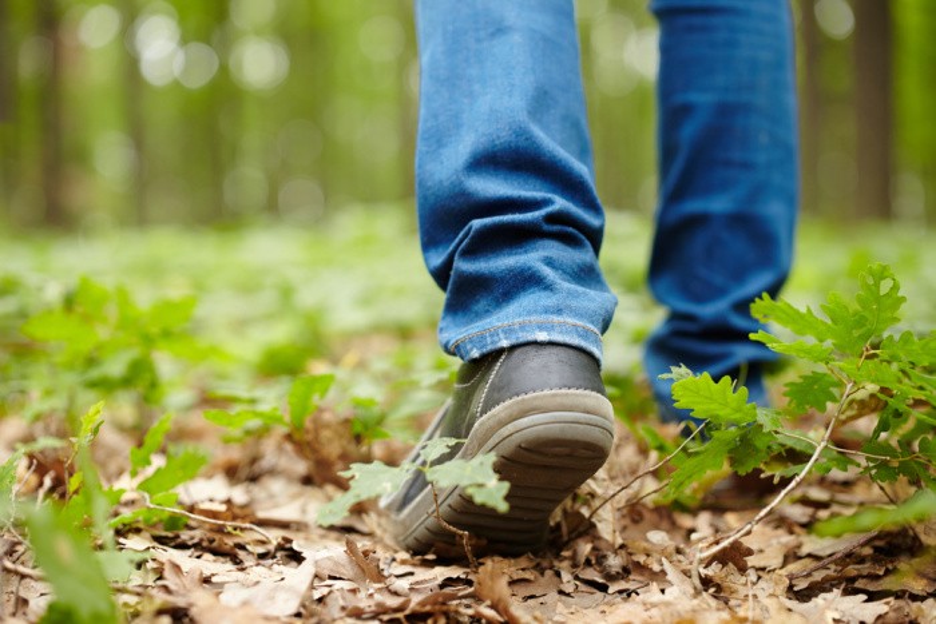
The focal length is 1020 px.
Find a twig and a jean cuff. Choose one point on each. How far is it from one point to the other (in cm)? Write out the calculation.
Twig: at (784, 491), depth ≈ 65.2 cm
Jean cuff: at (526, 337), depth ≈ 68.1 cm
Gap in the image plane ≈ 19.0 cm
Depth gap = 68.1 - 65.2 = 2.9 cm
Straight-line distance = √(gap in the image plane² + depth gap²) = √(19.0² + 2.9²) = 19.2 cm
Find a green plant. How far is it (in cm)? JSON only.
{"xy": [102, 346], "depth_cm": 97.3}
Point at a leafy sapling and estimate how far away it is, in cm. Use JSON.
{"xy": [433, 473], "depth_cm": 62.8}
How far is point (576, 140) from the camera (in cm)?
76.9
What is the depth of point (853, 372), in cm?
66.2
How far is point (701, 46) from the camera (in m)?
0.932
